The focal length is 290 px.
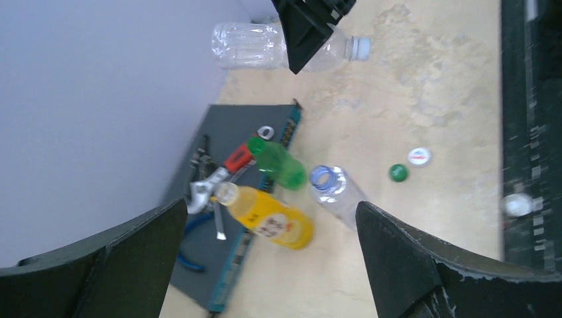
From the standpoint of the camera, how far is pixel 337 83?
0.65 meters

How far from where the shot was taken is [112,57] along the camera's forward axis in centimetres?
63.2

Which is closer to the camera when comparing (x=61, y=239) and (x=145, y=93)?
(x=61, y=239)

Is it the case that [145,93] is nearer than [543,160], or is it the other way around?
[543,160]

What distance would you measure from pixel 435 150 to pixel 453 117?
0.07m

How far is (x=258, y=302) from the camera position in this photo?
0.52 m

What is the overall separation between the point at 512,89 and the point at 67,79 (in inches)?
32.01

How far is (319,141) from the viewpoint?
606mm

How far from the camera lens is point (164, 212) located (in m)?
0.12

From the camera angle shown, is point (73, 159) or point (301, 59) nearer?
point (301, 59)

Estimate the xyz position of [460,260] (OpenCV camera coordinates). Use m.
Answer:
(0.047, 0.027, 0.076)

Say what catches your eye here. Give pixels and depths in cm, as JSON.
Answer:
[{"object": "neck cap", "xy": [360, 46], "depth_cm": 37.8}]

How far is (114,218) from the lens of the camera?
0.64 metres

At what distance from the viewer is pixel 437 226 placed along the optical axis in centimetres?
42.5

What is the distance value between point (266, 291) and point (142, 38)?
638 mm

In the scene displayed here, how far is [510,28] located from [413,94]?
196 mm

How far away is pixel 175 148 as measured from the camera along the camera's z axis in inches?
30.21

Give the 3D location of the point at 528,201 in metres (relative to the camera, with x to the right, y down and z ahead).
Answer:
(0.330, 0.056, 0.382)
